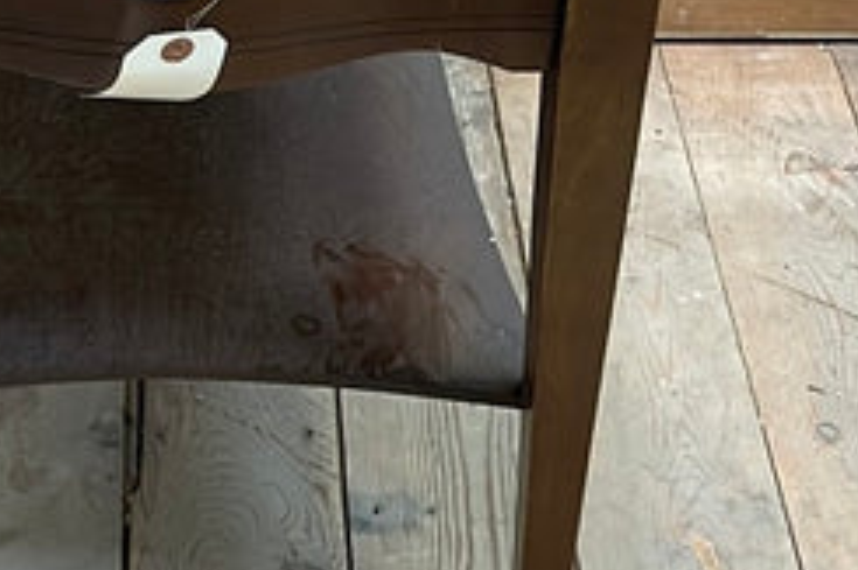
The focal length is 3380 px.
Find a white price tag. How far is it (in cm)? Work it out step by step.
Pixel: (169, 68)
Edge pixels: (96, 96), (225, 50)
Size in the image = √((225 - 96)² + (96 - 50)²) = 137 px
Real size ≈ 5.9 cm
Depth = focal length × real size / size in the image = 3380 × 5.9 / 137 = 145.6 cm
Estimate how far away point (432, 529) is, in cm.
181.9
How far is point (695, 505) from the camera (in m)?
1.829
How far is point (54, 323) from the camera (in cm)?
165.1
